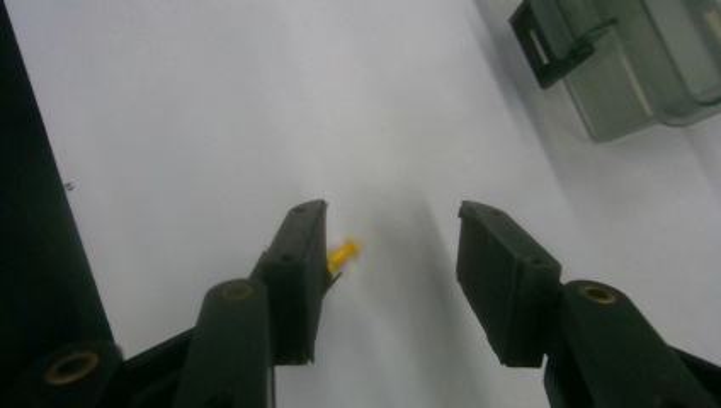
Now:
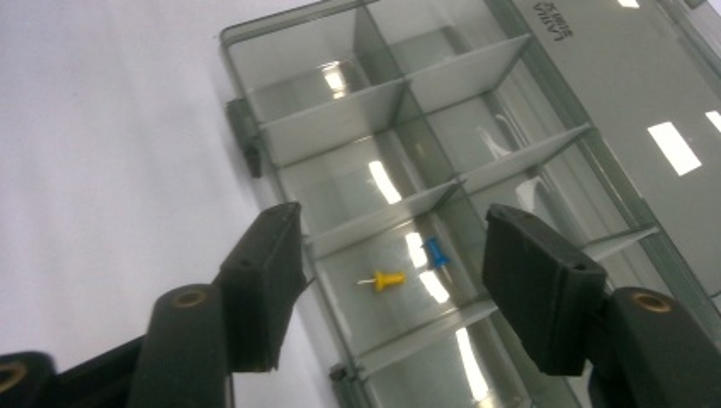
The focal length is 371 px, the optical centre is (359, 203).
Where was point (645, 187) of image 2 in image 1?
out of view
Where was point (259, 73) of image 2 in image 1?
out of view
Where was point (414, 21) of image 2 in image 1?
out of view
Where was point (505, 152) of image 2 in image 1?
out of view
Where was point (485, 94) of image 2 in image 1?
out of view
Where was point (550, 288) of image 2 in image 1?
on the gripper
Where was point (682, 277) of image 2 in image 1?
out of view
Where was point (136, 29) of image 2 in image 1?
out of view
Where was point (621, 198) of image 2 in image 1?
out of view
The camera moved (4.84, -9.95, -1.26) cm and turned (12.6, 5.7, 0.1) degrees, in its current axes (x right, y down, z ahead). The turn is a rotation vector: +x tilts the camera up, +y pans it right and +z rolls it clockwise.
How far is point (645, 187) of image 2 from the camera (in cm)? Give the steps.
In image 1: out of view, so can't triangulate
Estimated depth ~ 19.3 cm
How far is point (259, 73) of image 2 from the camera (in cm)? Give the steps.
In image 1: out of view, so can't triangulate
Estimated depth ~ 18.3 cm
